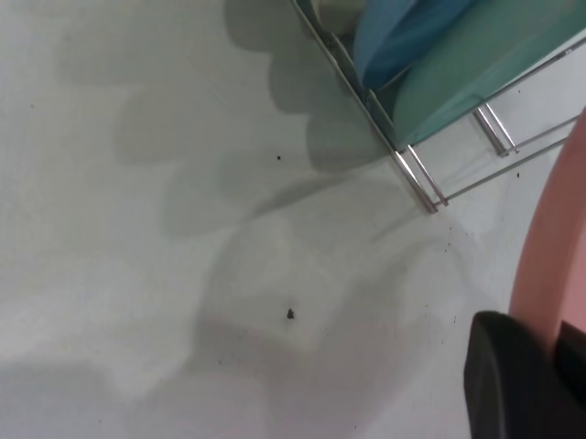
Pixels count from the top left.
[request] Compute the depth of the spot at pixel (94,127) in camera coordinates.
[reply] 0.235 m
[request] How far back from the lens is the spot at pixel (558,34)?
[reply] 0.201 m
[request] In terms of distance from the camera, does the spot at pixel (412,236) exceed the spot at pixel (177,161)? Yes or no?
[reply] Yes
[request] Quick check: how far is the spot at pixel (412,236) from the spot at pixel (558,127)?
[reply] 0.176 m
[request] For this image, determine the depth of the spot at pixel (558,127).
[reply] 0.407 m
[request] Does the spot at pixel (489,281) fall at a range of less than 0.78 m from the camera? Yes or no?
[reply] Yes
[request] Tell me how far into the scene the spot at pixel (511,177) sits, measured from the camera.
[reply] 0.366 m
